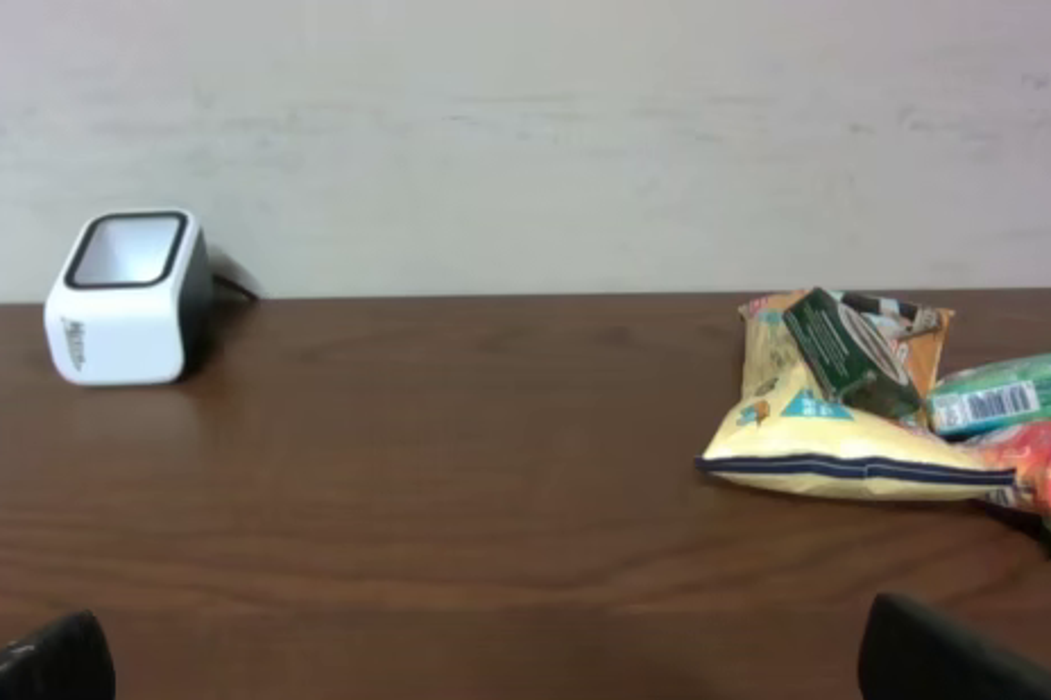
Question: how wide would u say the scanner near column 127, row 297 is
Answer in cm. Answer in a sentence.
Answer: The span of the scanner near column 127, row 297 from edge to edge is 10.8 cm.

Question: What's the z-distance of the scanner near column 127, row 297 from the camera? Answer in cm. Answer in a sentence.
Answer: Along the camera's viewing axis, the scanner near column 127, row 297 is 47.8 cm out.

